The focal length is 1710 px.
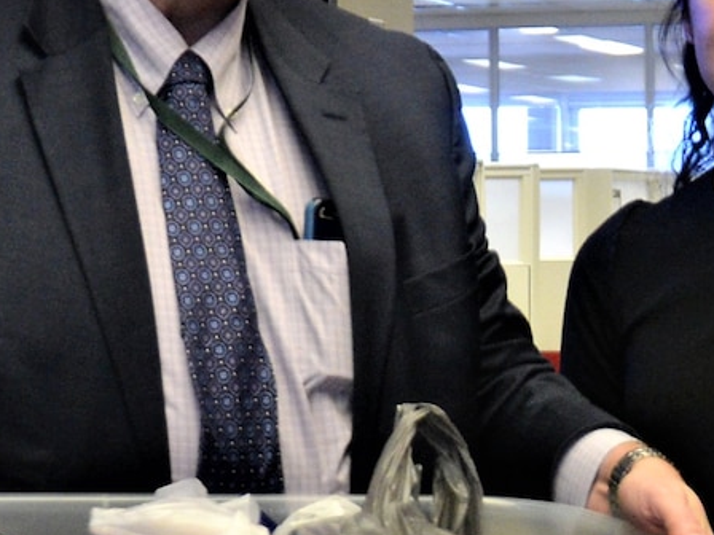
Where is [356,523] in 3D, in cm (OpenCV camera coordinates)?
(0, 13, 87)

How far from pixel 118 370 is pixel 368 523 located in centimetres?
25

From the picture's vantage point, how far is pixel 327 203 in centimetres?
117

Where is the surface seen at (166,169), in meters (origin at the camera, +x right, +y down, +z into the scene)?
(-0.12, -0.06, 1.13)

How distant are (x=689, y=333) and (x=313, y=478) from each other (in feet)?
1.52

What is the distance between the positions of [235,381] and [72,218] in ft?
0.47

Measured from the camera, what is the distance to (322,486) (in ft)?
3.72

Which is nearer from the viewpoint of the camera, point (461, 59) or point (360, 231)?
point (360, 231)

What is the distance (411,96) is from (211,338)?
11.3 inches

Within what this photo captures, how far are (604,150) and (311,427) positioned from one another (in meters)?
14.4

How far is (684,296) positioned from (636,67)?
1369 cm

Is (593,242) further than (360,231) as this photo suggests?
Yes

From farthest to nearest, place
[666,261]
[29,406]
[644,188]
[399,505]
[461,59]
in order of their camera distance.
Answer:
[461,59] > [644,188] > [666,261] > [29,406] > [399,505]

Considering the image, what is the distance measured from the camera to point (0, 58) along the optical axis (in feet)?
3.70

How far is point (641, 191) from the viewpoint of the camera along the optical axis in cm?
669

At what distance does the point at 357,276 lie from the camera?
115 centimetres

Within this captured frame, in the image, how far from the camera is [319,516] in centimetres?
87

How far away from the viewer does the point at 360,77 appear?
4.13 ft

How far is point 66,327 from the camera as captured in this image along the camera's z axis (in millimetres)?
1058

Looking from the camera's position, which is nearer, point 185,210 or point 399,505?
point 399,505

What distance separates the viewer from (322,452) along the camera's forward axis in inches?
44.4

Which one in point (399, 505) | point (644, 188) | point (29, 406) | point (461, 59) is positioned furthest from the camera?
point (461, 59)

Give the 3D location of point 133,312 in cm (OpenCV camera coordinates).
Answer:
(-14, 3, 107)
